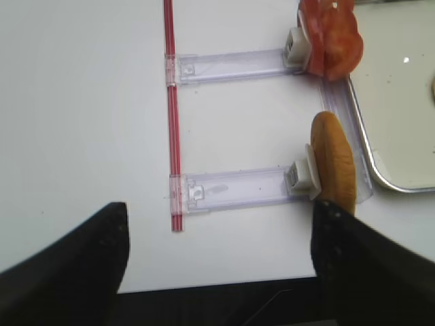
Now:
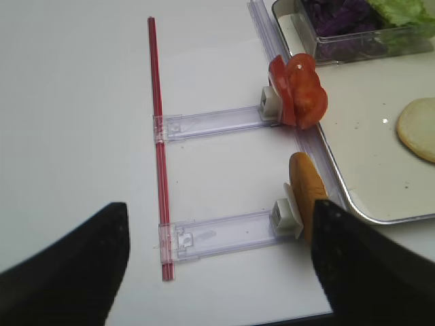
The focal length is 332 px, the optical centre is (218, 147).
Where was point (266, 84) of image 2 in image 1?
[294, 24]
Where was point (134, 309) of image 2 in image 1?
[144, 256]
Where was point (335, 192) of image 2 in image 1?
[358, 154]
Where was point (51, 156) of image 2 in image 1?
[55, 93]
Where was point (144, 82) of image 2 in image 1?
[155, 13]
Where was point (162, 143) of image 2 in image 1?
[174, 87]
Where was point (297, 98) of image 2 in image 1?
[328, 44]
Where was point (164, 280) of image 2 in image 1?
[173, 231]
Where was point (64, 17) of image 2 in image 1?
out of view
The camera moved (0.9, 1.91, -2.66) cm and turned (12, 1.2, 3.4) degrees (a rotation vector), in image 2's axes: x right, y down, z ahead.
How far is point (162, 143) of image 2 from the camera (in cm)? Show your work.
In image 1: (174, 87)
Lens distortion: small
With the camera's turn undone = (174, 87) rotated by (-12, -1.2, -3.4) degrees = (166, 160)
Parallax in y = 160 − 143 = 17 px
Pixels from centre = 160 − 147 = 13 px
Depth = (focal length × move down − pixels from centre × move ahead) / parallax = (332 × 1.91 − 13 × (-2.66)) / 17 = (634.12 − (-34.58)) / 17 = 668.7 / 17 = 39.3 cm
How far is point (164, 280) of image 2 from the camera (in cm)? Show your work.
In image 1: (173, 231)
Lens distortion: small
With the camera's turn undone = (173, 231) rotated by (-12, -1.2, -3.4) degrees = (170, 314)
Parallax in y = 314 − 280 = 34 px
Pixels from centre = 314 − 147 = 167 px
Depth = (focal length × move down − pixels from centre × move ahead) / parallax = (332 × 1.91 − 167 × (-2.66)) / 34 = (634.12 − (-444.22)) / 34 = 1078.34 / 34 = 31.7 cm
